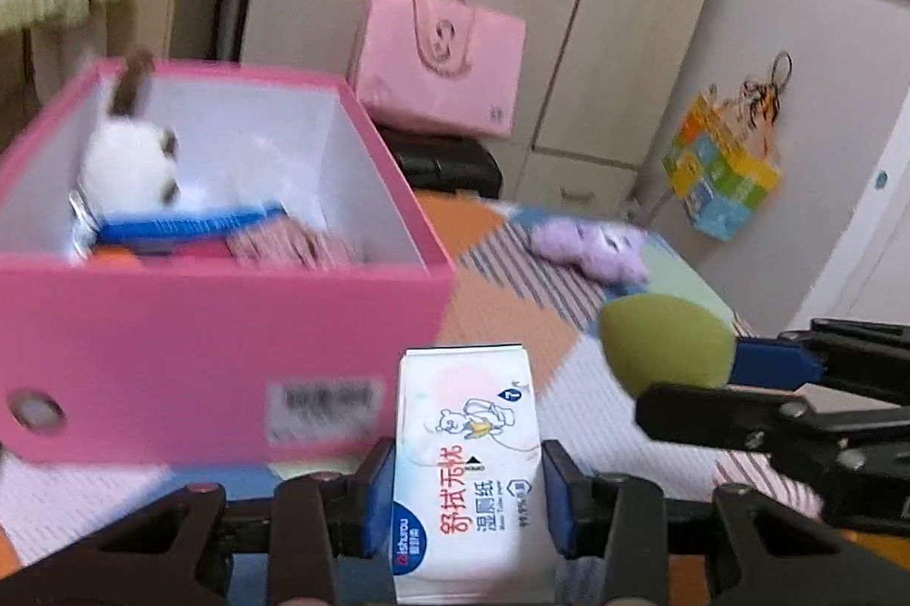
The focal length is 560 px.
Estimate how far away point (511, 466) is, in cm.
14.5
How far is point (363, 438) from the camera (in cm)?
25.0
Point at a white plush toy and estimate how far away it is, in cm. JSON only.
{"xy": [128, 172], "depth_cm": 30.3}
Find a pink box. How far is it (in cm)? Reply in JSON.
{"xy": [182, 361], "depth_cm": 18.8}
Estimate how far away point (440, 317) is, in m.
0.218
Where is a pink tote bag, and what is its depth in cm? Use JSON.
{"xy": [435, 64], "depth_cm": 97.7}
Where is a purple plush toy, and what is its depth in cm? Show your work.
Pixel: (606, 252)
Edge pixels: (531, 244), (640, 257)
Apparent size = sqrt((640 - 531)^2 + (257 - 244)^2) = 110 px
Actual size ≈ 9.6 cm
Depth = focal length * actual size / apparent size = 560 * 9.6 / 110 = 48.9 cm
